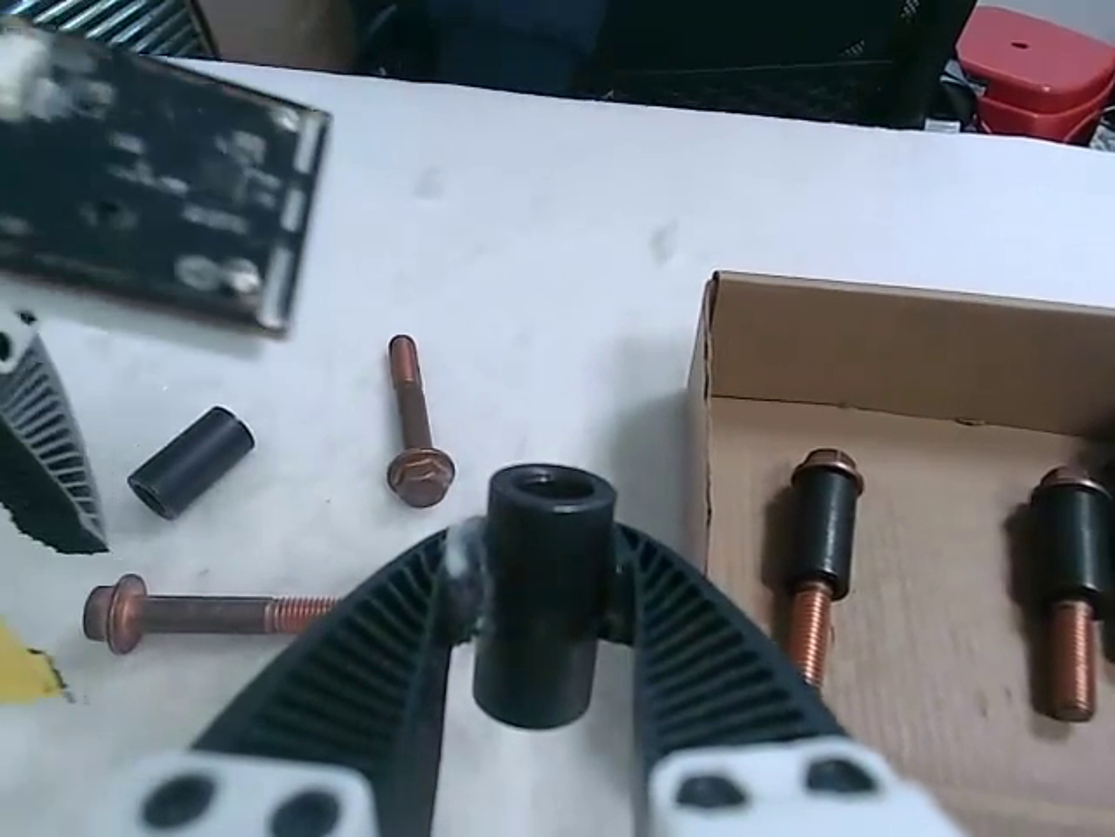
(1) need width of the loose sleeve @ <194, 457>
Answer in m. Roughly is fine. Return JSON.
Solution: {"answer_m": 0.02}
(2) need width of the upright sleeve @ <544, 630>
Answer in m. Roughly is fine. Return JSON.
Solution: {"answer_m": 0.02}
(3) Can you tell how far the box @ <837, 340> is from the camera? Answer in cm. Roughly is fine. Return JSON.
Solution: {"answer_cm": 25}
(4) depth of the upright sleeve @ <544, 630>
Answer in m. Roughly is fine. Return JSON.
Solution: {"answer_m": 0.12}
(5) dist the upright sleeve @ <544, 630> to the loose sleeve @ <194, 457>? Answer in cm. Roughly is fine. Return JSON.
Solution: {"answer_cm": 16}
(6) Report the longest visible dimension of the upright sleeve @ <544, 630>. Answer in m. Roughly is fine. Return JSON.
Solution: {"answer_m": 0.04}
